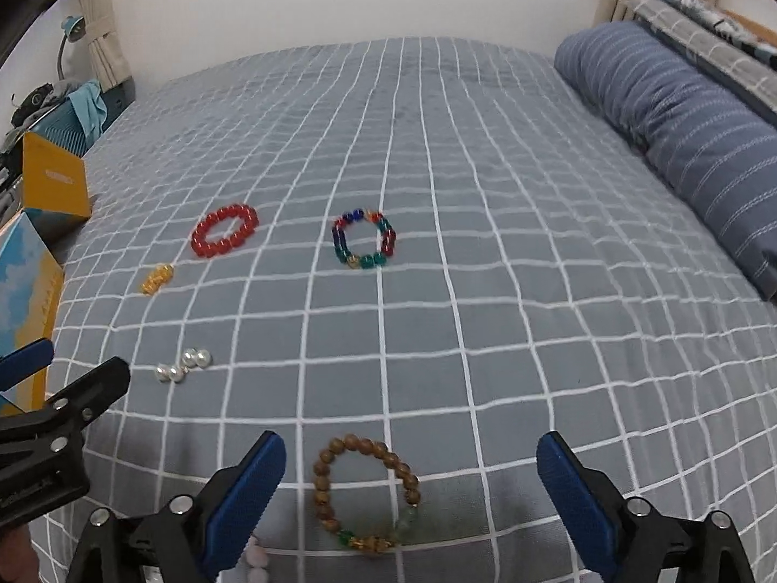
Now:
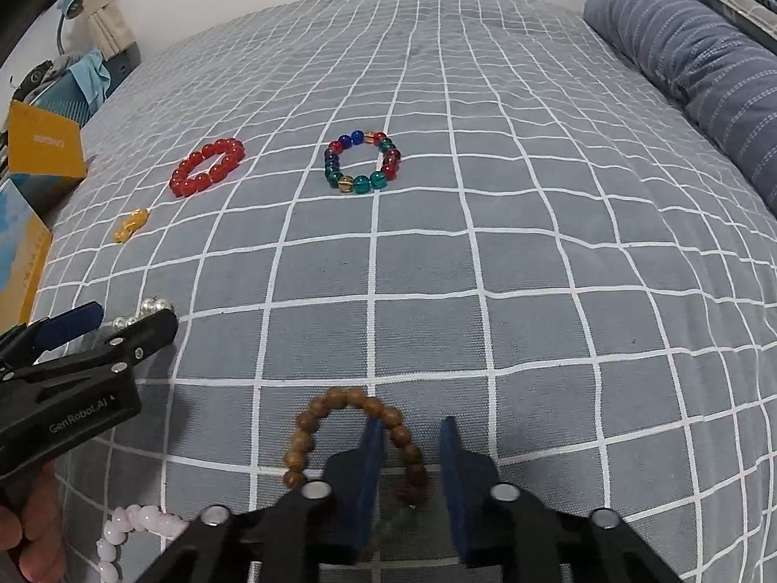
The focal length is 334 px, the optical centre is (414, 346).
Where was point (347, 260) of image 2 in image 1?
[362, 327]
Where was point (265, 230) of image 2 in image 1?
[292, 298]
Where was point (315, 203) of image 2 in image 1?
[330, 277]
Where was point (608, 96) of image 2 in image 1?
[572, 154]
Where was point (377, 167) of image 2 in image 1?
[378, 246]
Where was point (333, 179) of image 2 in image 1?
[343, 256]
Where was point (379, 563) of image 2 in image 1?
[401, 548]
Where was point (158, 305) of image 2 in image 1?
[201, 355]
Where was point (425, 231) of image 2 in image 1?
[419, 303]
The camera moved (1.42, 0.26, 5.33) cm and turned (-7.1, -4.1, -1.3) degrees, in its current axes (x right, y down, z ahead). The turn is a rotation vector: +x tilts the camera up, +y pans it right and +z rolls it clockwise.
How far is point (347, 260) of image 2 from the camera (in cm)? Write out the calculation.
In image 1: (362, 327)
Lens distortion: small
With the camera's turn undone = (362, 327) rotated by (7.1, 4.1, 1.3) degrees = (387, 284)
Disparity in x = 387 - 347 = 40 px
Pixels from centre = 387 - 414 = -27 px
Depth = (focal length · move right - pixels from centre · move ahead) / disparity = (334 · 1.42 - (-27) · 5.33) / 40 = (474.28 - (-143.91)) / 40 = 618.19 / 40 = 15.5 cm
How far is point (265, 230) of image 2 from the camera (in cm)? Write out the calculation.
In image 1: (292, 298)
Lens distortion: too large to triangulate
Estimated depth ≈ 16.4 cm
